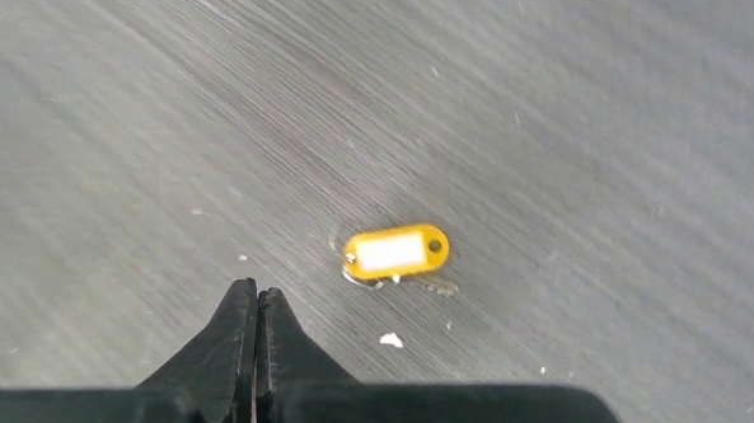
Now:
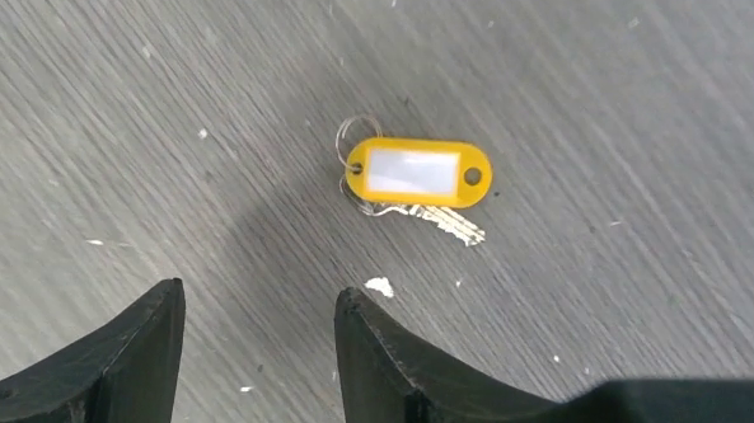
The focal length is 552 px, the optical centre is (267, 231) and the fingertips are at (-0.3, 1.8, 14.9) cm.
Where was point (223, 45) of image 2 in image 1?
[245, 197]
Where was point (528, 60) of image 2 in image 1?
[451, 159]
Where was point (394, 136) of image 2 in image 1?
[373, 230]
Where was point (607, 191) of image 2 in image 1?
[538, 234]
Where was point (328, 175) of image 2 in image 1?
[334, 267]
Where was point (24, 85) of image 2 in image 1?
[122, 252]
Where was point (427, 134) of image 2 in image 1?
[395, 224]
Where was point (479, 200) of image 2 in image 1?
[445, 261]
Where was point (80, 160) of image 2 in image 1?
[165, 294]
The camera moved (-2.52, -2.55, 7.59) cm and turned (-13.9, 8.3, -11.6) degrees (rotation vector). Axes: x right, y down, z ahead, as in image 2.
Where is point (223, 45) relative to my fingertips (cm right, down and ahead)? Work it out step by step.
In image 1: (245, 197)
Lens distortion: small
Without the rotation = (245, 197) rotated by (13.9, -8.3, 11.6) degrees = (183, 44)
Parallax in x = 183 − 223 = -40 px
Pixels from centre = 183 − 267 = -84 px
Depth = (focal length × move right − pixels from centre × move ahead) ÷ parallax = (552 × (-2.52) − (-84) × 7.59) ÷ (-40) = (-1391.04 − (-637.56)) ÷ (-40) = -753.48 ÷ (-40) = 18.8 cm
Right of the camera = (x − centre x) × depth ÷ focal length = (223 − 267) × 18.8 ÷ 552 = -1.5 cm
Down from the camera = (y − centre y) × depth ÷ focal length = (45 − 231) × 18.8 ÷ 552 = -6.3 cm
From the fingertips = (right, down, depth) − fingertips = (-1.5, -6.3, 18.8) − (-0.3, 1.8, 14.9) = (-1.2, -8.1, 3.9) cm
Between the fingers? no
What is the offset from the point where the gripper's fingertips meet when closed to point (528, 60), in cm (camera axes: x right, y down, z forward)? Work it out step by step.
In image 1: (451, 159)
Lens distortion: small
Without the rotation = (451, 159) rotated by (13.9, -8.3, 11.6) degrees = (398, 54)
Parallax in x = 398 − 528 = -130 px
Pixels from centre = 398 − 267 = 131 px
Depth = (focal length × move right − pixels from centre × move ahead) ÷ parallax = (552 × (-2.52) − 131 × 7.59) ÷ (-130) = (-1391.04 − 994.29) ÷ (-130) = -2385.33 ÷ (-130) = 18.3 cm
Right of the camera = (x − centre x) × depth ÷ focal length = (528 − 267) × 18.3 ÷ 552 = 8.7 cm
Down from the camera = (y − centre y) × depth ÷ focal length = (60 − 231) × 18.3 ÷ 552 = -5.7 cm
From the fingertips = (right, down, depth) − fingertips = (8.7, -5.7, 18.3) − (-0.3, 1.8, 14.9) = (9.0, -7.5, 3.4) cm
Between the fingers? no
